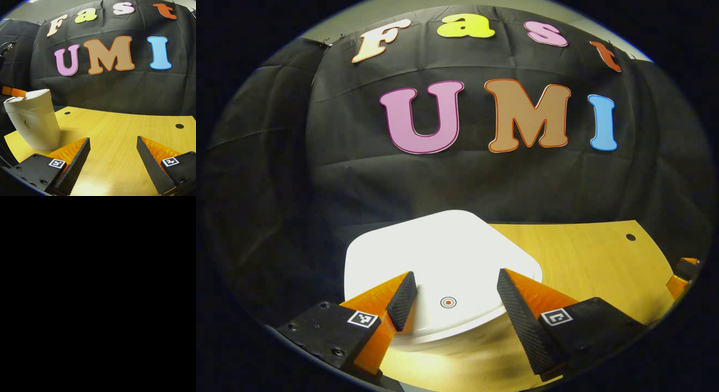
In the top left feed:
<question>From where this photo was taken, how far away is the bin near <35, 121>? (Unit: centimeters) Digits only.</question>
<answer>31.4</answer>
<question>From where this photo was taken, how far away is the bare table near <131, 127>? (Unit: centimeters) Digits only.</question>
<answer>53.0</answer>
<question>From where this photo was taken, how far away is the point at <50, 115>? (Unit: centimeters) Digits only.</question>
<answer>39.4</answer>
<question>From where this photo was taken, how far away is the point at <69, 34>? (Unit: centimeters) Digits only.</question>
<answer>75.3</answer>
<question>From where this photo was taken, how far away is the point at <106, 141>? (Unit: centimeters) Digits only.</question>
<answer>42.9</answer>
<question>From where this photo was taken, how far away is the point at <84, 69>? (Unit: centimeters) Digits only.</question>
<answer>81.9</answer>
